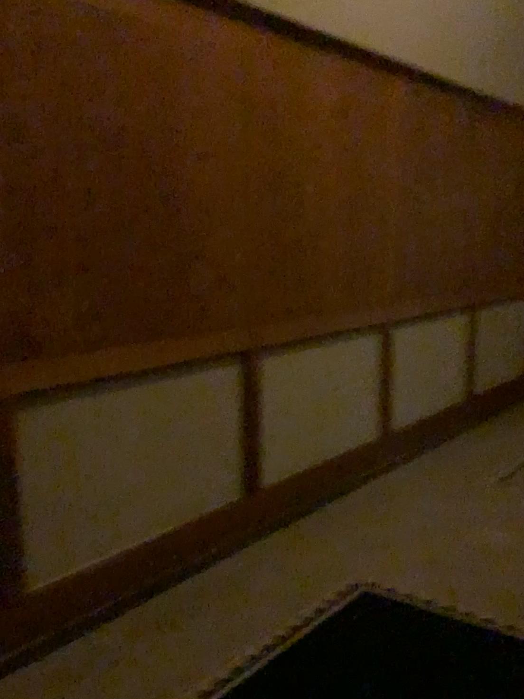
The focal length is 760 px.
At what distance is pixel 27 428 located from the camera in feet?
7.82

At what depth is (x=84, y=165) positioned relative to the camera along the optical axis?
2.44 m

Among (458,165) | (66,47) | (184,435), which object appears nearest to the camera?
(66,47)

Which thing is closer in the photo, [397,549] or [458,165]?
[397,549]

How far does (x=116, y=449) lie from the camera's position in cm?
270

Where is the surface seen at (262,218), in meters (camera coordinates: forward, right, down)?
(3.18, 0.00, -0.54)

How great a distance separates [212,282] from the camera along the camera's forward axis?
2984mm

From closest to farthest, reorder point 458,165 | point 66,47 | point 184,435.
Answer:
1. point 66,47
2. point 184,435
3. point 458,165

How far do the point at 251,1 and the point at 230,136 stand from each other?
55cm

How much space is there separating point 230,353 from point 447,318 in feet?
6.68

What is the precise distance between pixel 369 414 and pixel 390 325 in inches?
19.6

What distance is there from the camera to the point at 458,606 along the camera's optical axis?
2741 mm

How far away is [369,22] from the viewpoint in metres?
3.69

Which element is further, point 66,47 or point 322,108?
point 322,108

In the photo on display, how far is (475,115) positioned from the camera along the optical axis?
4765 millimetres

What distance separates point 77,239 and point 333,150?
5.05 feet

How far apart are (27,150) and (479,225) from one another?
3.39 meters

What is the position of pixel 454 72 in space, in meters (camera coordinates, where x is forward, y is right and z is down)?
(4.45, 1.12, -1.61)

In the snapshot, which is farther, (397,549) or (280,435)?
(280,435)

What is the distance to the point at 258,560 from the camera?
10.3 feet

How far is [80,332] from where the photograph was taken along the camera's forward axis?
2.50m

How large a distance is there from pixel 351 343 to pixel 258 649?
5.88ft

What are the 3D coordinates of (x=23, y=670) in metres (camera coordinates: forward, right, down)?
(2.37, -0.74, 1.00)
